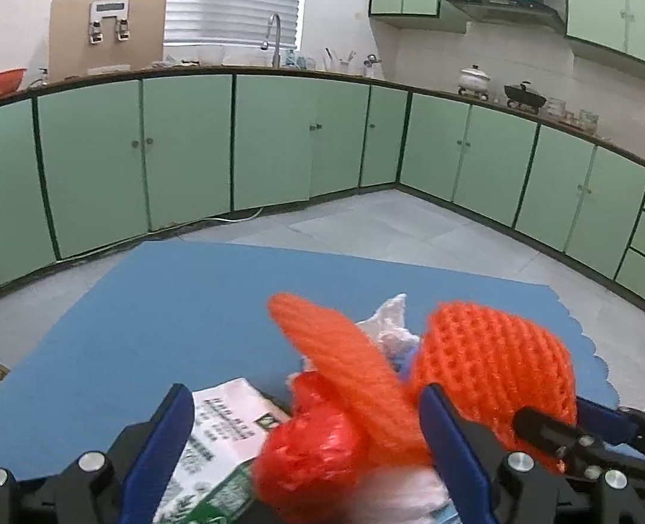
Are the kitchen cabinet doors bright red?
No, they're pale green.
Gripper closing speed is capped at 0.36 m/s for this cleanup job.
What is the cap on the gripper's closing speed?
The gripper's closing speed is capped at 0.36 m/s.
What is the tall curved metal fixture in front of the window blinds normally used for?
It is a faucet, used for running water into a sink.
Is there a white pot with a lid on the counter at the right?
Yes, there is.
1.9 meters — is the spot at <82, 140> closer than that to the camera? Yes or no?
Yes.
